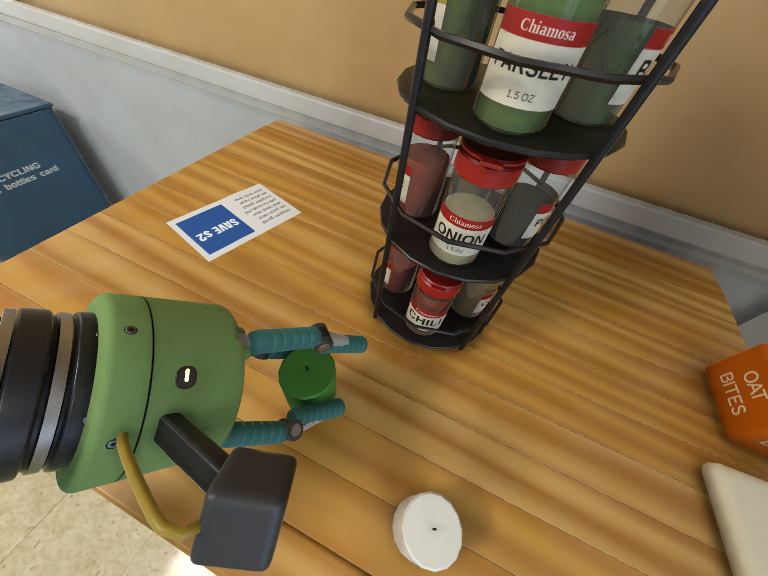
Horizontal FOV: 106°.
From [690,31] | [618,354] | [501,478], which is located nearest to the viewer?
[690,31]

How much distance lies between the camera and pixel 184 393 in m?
0.122

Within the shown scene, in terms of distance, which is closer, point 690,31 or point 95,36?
point 690,31

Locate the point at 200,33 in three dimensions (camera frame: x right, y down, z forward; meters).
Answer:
(-0.435, -0.604, 0.687)

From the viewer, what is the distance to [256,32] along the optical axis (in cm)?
63.3

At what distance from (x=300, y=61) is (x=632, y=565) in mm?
920

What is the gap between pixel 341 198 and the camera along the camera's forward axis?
516 millimetres

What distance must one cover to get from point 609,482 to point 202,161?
743 mm

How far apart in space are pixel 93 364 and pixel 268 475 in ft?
0.263

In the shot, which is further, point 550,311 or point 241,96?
point 241,96

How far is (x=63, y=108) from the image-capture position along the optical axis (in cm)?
111.4

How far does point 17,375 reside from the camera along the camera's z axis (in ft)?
0.311

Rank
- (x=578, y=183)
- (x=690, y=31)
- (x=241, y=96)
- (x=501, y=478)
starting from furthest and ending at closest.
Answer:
(x=241, y=96) > (x=501, y=478) > (x=578, y=183) > (x=690, y=31)

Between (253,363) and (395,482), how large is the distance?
0.186 m

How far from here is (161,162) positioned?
1.095m

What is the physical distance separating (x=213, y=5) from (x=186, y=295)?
695mm

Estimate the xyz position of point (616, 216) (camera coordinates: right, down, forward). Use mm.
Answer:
(459, -141, 572)

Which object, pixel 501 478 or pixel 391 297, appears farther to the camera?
pixel 391 297

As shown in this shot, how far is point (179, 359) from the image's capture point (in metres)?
0.123

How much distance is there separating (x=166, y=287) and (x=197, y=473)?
33.4cm

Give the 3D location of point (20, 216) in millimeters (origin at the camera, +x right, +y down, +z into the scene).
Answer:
(-1349, -265, 1075)

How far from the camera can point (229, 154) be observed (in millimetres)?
560

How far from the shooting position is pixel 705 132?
0.458 meters
